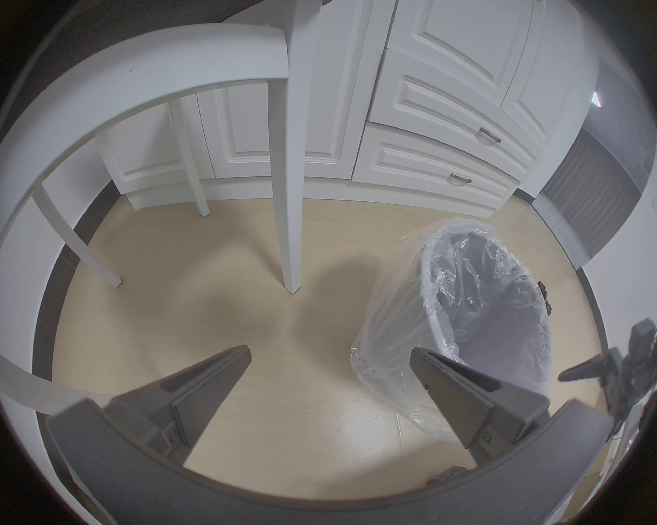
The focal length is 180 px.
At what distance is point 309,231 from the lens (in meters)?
0.481

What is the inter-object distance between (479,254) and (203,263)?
0.533 m

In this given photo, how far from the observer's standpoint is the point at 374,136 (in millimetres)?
394

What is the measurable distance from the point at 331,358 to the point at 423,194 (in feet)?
2.010

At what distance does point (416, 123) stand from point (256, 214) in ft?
1.675

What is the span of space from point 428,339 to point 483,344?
169 millimetres

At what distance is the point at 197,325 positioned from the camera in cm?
29.6

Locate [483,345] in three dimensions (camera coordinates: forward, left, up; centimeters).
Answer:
(18.4, -21.8, -11.6)

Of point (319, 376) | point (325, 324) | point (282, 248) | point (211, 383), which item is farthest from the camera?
point (325, 324)

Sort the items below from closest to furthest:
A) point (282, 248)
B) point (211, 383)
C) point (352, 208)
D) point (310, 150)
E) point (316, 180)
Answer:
1. point (211, 383)
2. point (282, 248)
3. point (310, 150)
4. point (316, 180)
5. point (352, 208)

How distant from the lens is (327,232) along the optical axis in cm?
48.8

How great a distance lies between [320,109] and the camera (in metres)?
0.329

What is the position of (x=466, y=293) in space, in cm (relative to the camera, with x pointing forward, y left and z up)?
(20.1, -18.8, -4.1)

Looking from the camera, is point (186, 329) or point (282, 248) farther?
point (186, 329)

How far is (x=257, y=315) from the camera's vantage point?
332mm

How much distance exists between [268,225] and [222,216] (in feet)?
0.498

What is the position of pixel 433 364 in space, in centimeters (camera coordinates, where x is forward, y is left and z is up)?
(6.4, -4.6, -4.5)

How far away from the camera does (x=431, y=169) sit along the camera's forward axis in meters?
0.481

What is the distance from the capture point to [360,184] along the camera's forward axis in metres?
0.532

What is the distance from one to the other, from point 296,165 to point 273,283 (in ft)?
0.912

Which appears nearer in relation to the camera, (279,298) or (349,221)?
(279,298)

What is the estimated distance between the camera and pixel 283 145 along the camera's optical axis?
12.9 centimetres

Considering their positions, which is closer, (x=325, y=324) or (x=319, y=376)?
(x=319, y=376)
